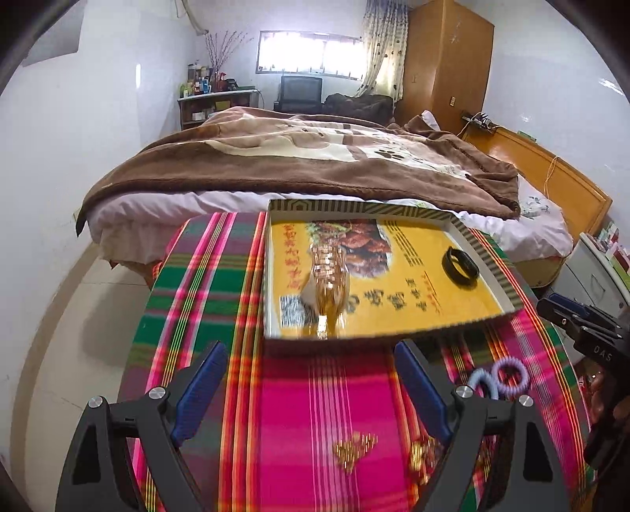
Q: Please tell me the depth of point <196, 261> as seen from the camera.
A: Maybe 28.2 cm.
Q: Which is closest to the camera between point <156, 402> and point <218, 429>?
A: The nearer one is point <156, 402>.
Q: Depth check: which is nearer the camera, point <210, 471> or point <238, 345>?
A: The nearer one is point <210, 471>.
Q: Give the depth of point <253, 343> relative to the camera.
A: Maybe 21.2 cm.
